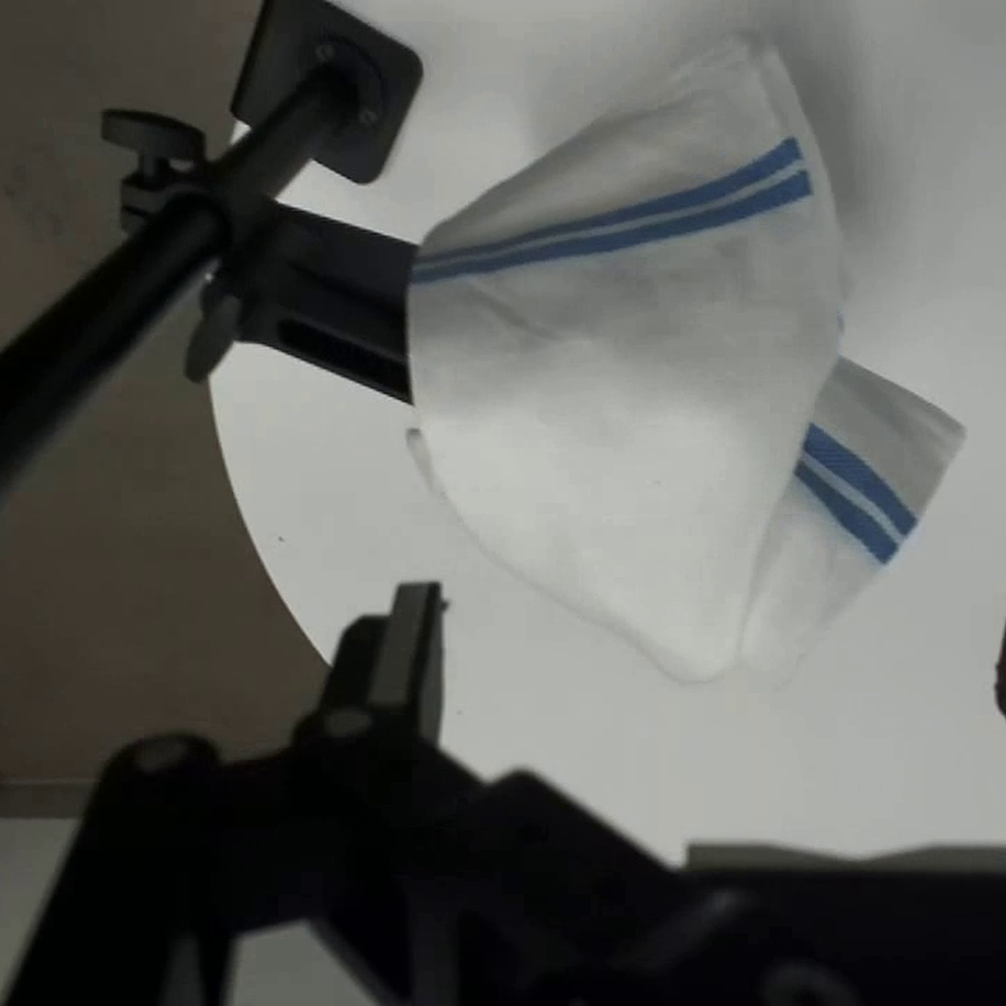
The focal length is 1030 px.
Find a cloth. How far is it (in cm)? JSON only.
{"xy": [675, 463], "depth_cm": 32.2}
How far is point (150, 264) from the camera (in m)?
0.343
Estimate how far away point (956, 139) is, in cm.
48.6
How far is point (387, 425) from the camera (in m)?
0.660
